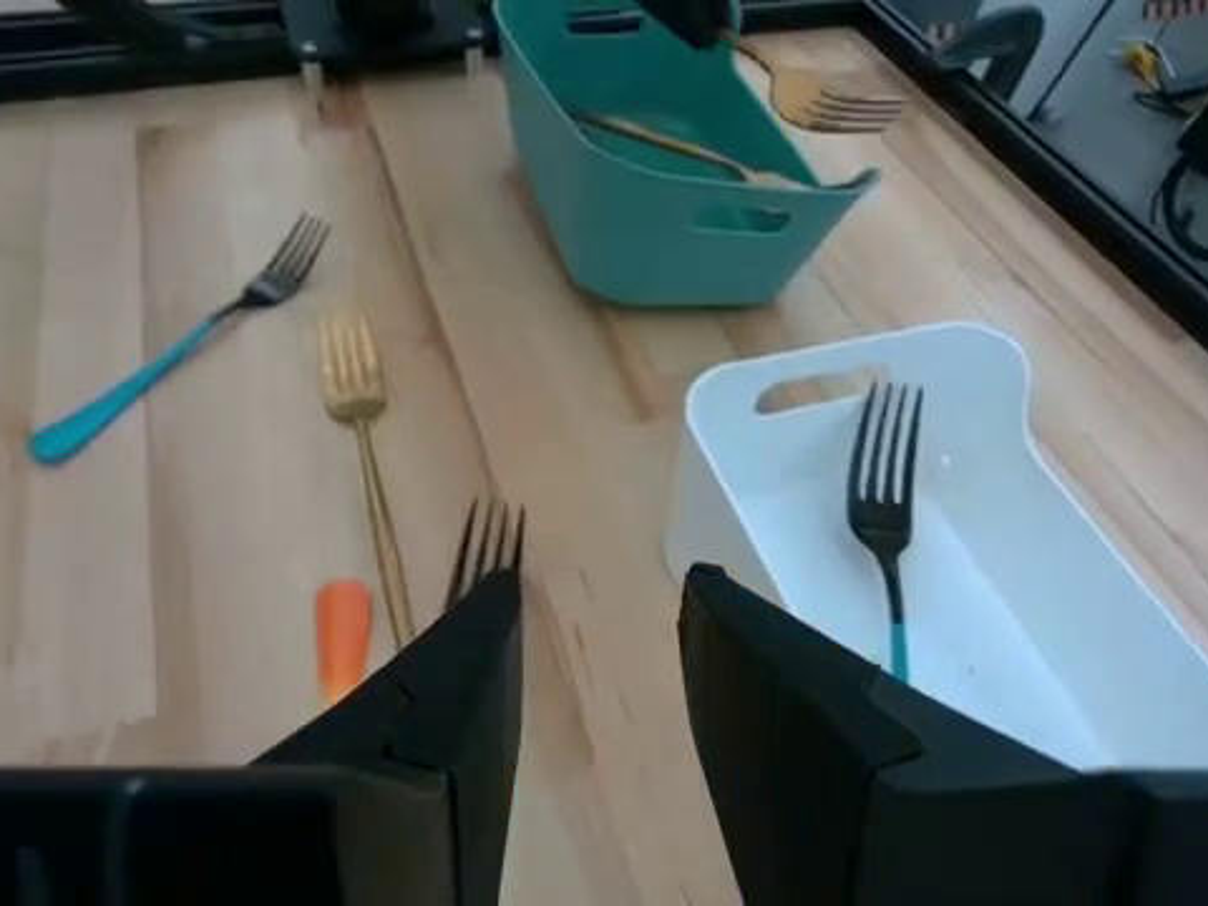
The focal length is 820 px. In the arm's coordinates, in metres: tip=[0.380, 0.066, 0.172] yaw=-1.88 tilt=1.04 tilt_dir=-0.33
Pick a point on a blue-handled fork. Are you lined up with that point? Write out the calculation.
Blue-handled fork: pixel (66, 436)
Where the gripper would land if it went straight down: (537, 891)
Offset right in the image ≈ -0.199 m
Offset up in the image ≈ 0.166 m
Image right, in the arm's axes = (cos(yaw), sin(yaw)) = (cos(-1.88), sin(-1.88)) = (-0.304, -0.953)
Image up, in the arm's axes = (-sin(yaw), cos(yaw)) = (0.953, -0.304)
Move = offset right * image right + offset up * image up = -0.199 * (-0.304, -0.953) + 0.166 * (0.953, -0.304) = (0.219, 0.139) m
New position = tip + move = (0.380, 0.066) + (0.219, 0.139) = (0.599, 0.205) m
Length of the move = sqrt(0.219^2 + 0.139^2) = 0.259 m
Lined up (within 0.02 m)? 0.259 >= 0.02, so no
